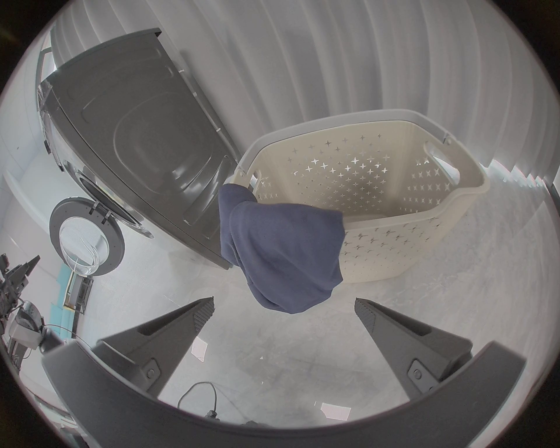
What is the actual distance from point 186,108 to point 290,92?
39.4 cm

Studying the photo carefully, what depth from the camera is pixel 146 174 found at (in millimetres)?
278

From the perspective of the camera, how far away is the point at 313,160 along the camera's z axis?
36.1 cm

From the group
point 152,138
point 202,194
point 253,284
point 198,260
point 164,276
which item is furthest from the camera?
point 164,276

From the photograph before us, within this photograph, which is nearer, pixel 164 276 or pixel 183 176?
pixel 183 176

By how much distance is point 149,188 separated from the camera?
0.948 feet

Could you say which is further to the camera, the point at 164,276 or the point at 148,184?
the point at 164,276

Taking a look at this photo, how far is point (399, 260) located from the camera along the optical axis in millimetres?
248

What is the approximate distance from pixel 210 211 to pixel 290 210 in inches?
15.65

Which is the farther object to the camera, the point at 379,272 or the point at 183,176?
the point at 183,176

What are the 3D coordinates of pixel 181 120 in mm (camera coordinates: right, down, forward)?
(-291, -303, 340)

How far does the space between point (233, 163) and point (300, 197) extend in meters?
0.31

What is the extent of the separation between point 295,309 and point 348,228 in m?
0.23

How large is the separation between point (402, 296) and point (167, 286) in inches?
39.40

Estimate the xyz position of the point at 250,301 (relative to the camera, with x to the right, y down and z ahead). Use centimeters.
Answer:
(-10.1, 26.5, 47.7)

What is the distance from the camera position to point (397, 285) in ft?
1.12

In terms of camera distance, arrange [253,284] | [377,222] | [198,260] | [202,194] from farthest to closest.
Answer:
[198,260] > [202,194] > [253,284] > [377,222]

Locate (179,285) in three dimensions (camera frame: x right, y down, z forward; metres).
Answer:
(-0.499, 0.306, 0.630)

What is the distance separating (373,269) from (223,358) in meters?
0.53

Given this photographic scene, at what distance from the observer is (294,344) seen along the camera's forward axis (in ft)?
1.17

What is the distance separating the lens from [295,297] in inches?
10.06

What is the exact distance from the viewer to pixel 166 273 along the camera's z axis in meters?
0.71

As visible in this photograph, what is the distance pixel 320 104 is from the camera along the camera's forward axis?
0.47 m
